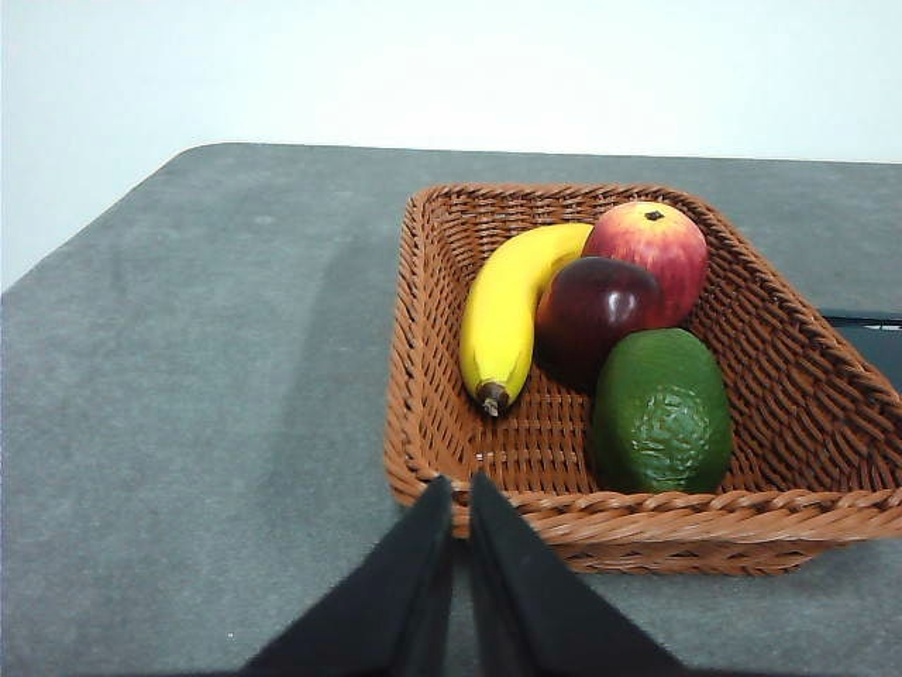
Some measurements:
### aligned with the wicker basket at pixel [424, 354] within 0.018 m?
no

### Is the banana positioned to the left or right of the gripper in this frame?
right

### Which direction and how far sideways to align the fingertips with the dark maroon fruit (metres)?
right: 0.063

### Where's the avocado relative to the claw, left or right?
right

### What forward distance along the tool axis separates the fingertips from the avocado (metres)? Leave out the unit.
0.114

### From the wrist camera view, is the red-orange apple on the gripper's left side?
no

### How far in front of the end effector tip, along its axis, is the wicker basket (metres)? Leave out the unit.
0.147

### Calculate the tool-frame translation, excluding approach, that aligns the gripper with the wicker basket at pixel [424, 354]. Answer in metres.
left: 0.017, then down: 0.030

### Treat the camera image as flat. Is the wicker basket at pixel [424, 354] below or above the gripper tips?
above

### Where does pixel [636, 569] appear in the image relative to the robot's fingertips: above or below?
below

